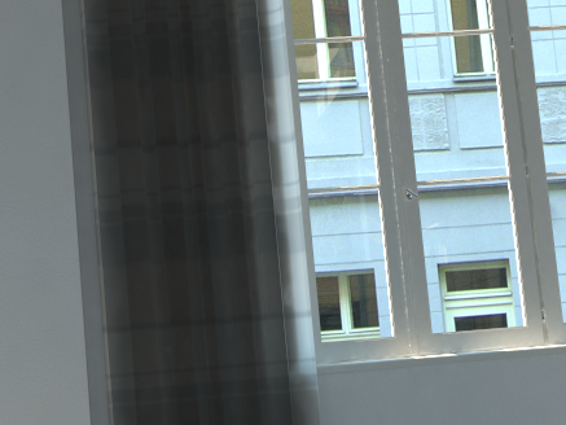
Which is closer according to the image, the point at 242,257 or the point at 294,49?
the point at 242,257

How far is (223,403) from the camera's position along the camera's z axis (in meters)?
4.15

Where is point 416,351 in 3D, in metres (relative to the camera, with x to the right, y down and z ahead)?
(0.52, 0.54, 4.49)

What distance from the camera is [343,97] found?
15.1ft

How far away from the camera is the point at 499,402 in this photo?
4.42m

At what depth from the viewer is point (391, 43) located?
15.3 feet

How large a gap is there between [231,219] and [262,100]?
468mm

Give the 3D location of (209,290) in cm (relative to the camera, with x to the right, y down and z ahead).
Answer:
(-27, 29, 419)

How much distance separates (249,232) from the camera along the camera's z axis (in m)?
4.36

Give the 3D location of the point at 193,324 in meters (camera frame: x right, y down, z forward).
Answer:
(-0.33, 0.42, 4.26)

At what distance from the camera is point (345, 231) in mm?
4536

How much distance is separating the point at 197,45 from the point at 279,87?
354mm

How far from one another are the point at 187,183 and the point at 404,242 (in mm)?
898

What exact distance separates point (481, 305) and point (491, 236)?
28 cm

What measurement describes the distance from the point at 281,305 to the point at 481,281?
2.85 ft

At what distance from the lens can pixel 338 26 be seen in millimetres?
4650

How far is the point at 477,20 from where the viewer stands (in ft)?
15.5

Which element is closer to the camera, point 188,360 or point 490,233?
point 188,360

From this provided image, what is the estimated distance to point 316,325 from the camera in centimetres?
446

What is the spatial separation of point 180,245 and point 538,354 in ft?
4.74

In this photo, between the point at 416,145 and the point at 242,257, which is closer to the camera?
the point at 242,257
